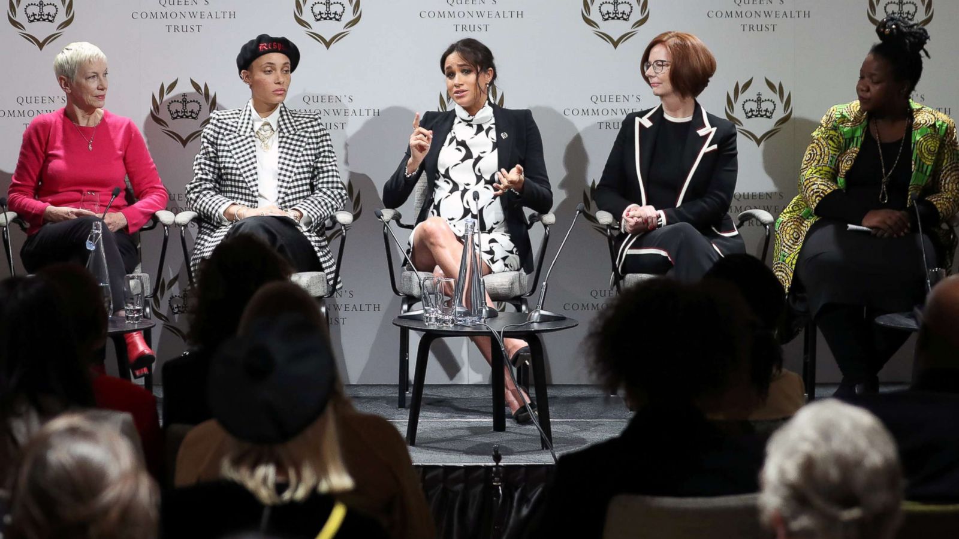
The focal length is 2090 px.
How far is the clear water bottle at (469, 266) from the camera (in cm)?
703.5
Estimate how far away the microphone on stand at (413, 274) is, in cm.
744.1
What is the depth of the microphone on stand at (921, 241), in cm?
800.8
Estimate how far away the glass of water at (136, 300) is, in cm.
755.9
